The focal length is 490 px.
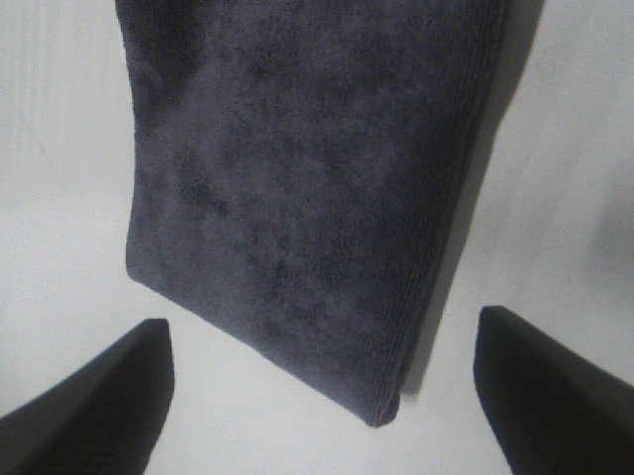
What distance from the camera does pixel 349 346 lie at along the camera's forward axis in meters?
0.172

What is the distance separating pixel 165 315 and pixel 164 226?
0.062 meters

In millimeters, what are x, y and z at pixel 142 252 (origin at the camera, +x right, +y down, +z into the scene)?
(-82, 15, 232)

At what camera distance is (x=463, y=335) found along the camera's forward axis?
0.167m

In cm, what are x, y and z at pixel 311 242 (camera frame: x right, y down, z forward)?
(-0.2, 0.8, 17.2)

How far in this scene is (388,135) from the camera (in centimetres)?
14.6

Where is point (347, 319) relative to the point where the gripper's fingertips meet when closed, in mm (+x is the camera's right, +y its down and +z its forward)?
(10, 3, 50)

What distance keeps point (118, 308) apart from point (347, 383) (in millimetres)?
161

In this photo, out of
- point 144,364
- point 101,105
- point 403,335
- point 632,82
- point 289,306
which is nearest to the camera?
point 144,364

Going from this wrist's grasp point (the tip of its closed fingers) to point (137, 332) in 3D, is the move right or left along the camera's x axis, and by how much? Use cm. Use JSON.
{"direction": "left", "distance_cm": 3.9}

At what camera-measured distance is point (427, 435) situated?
18.1 cm

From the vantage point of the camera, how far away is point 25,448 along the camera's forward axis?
6.8 cm

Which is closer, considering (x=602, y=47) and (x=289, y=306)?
(x=602, y=47)

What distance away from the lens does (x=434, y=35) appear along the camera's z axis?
0.433ft

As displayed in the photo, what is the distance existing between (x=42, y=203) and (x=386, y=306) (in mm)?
248

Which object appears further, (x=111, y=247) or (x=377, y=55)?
(x=111, y=247)

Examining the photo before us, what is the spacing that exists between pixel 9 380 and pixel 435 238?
1.255 feet

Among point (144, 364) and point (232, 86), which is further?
point (232, 86)

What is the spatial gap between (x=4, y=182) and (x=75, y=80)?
0.114 m

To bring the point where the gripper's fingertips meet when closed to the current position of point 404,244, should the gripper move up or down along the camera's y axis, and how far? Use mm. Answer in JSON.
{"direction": "up", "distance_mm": 24}

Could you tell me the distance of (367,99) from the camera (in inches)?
5.81

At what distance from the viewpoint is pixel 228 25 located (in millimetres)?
171

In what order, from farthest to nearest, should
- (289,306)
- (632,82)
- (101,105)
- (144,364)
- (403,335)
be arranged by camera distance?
(101,105), (289,306), (403,335), (632,82), (144,364)

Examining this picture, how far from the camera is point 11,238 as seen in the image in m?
0.343

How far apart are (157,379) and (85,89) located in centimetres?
20.5

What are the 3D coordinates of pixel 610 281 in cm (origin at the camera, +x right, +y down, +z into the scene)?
(8.2, 1.7, 14.0)

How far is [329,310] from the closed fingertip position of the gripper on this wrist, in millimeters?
54
